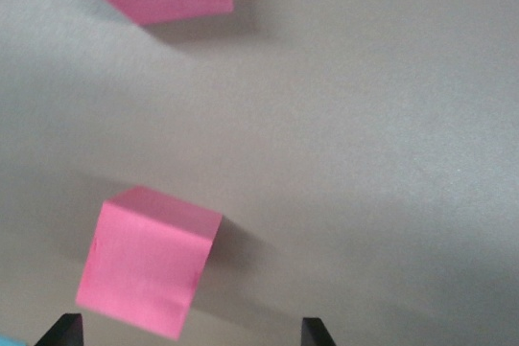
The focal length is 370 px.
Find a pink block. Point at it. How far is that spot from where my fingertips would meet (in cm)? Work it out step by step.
Where the fingertips would meet: pixel (192, 336), depth ~ 16.4 cm
Pink block: pixel (153, 237), depth ~ 18.5 cm
Ahead = object depth - fingertip depth = 18.5 - 16.4 = 2.1 cm
Right of the fingertips ~ -2.1 cm
Down from the fingertips ~ -4.2 cm
Straight-line distance = sqrt(ahead**2 + right**2 + down**2) = sqrt(2.1**2 + (-2.1)**2 + (-4.2)**2) = 5.1 cm
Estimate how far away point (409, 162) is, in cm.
22.7
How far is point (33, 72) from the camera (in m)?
0.237
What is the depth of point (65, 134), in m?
0.243
